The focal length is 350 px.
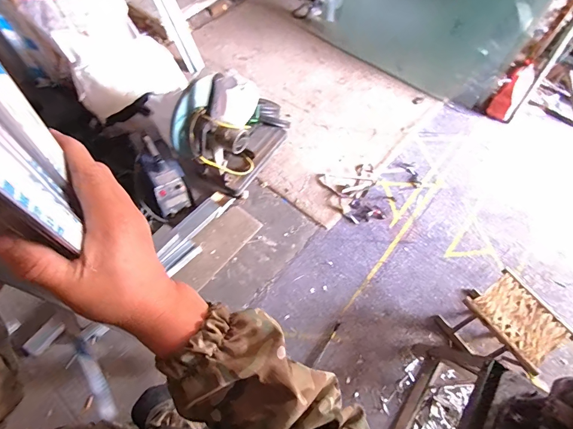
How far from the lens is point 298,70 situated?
7.468 feet

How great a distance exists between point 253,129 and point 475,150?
119.4cm

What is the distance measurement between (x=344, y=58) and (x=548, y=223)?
4.948 feet

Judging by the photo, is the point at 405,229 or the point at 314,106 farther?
the point at 314,106

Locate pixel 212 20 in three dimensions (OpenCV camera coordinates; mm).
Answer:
(-523, -1364, 2495)

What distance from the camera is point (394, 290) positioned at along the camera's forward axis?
5.180 ft

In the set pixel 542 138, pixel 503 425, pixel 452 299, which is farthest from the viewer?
pixel 542 138

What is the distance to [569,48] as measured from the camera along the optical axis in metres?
1.90

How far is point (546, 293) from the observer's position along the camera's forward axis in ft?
5.28

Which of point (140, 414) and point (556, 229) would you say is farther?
point (556, 229)

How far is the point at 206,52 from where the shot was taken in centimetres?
237.1

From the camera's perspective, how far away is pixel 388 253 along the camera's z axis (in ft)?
5.48

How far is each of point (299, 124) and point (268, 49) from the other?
712 mm

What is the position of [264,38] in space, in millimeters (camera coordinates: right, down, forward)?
(-156, -1201, 2436)

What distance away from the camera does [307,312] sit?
149.3 cm

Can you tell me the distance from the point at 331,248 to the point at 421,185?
2.015 feet

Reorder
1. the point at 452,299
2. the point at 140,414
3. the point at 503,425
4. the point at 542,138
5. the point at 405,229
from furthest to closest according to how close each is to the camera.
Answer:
the point at 542,138
the point at 405,229
the point at 452,299
the point at 503,425
the point at 140,414

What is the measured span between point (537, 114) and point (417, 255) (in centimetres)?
118.1

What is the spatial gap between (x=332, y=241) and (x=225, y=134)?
69.2 centimetres

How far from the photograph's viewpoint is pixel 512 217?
1.82 metres

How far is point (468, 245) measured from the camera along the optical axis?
67.94 inches

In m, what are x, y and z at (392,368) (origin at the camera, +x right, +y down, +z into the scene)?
(0.416, 0.609, 1.408)

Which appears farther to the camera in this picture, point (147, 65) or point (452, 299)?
point (147, 65)
